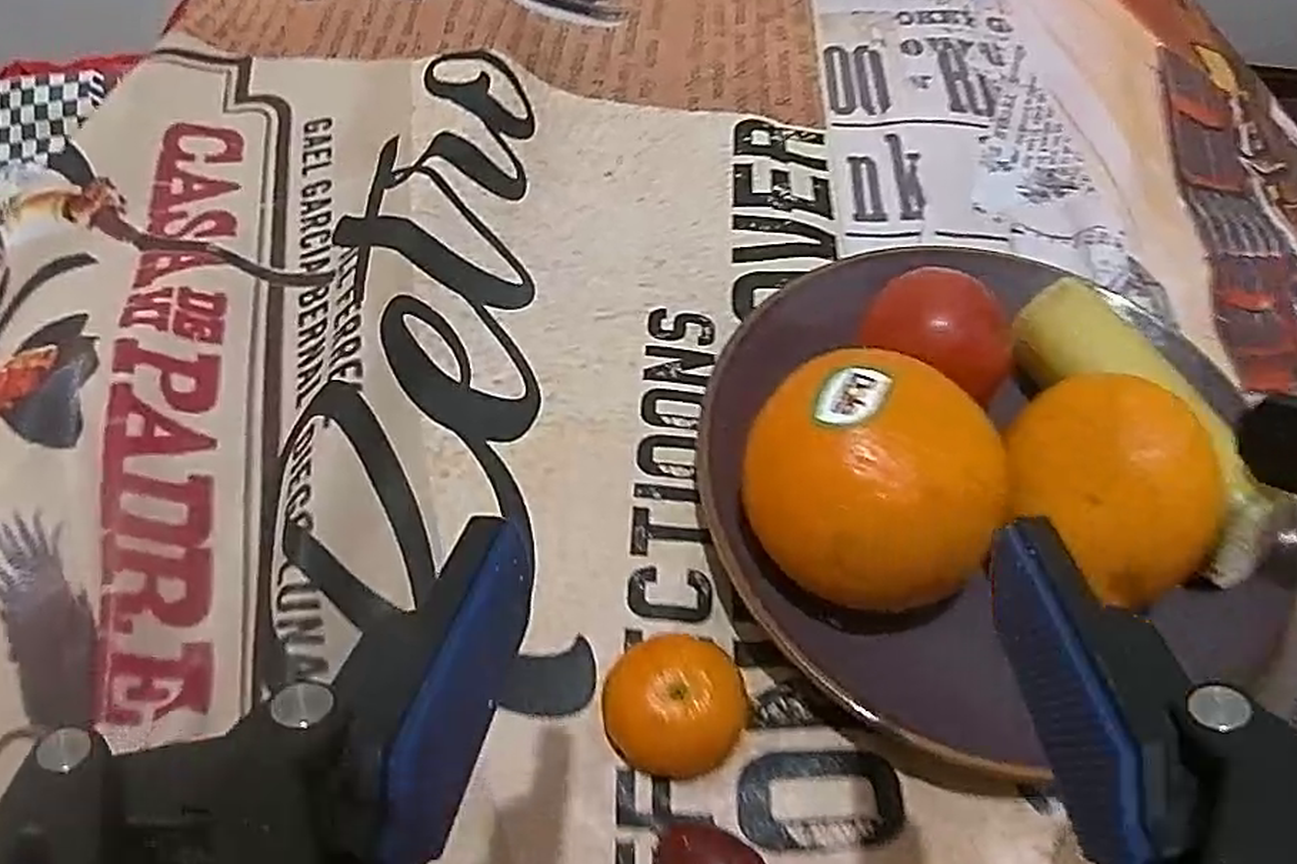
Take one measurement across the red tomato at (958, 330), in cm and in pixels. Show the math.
True size ≈ 4.6 cm
Opposite edges: (879, 292), (1012, 357)
Size in pixels = √((1012 − 879)² + (357 − 292)²) = 148 px
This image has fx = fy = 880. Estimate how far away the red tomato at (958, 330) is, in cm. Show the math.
Depth = focal length × true size / size in pixels = 880 × 4.6 / 148 = 27.4 cm
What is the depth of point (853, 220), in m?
0.355
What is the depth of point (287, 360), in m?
0.259
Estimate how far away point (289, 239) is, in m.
0.295
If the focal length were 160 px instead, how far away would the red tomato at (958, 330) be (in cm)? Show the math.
Depth = focal length × true size / size in pixels = 160 × 4.6 / 148 = 5.0 cm
